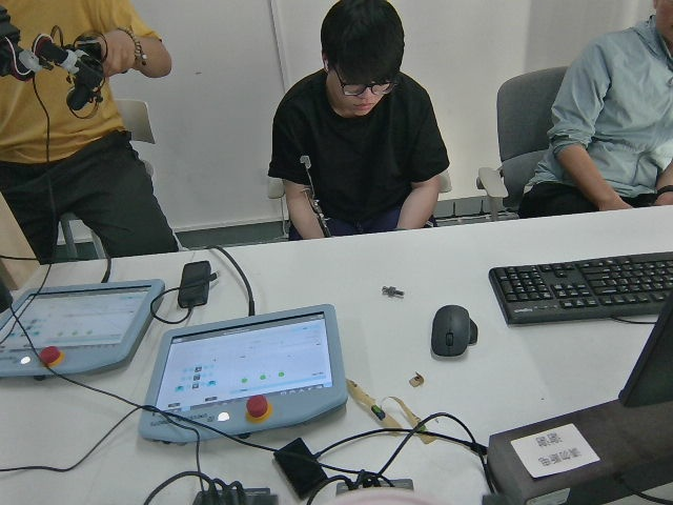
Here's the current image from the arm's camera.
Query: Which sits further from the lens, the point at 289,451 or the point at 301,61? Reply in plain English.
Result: Farther: the point at 301,61
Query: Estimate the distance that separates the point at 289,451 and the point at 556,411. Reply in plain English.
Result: Somewhere around 362mm.
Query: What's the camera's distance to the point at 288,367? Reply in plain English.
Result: About 676mm from the camera.
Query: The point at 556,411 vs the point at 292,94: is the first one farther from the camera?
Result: no
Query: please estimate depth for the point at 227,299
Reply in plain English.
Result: I'd say 793mm.
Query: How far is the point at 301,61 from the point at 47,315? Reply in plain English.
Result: Around 1616mm.
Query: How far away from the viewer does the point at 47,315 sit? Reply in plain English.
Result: 786mm.
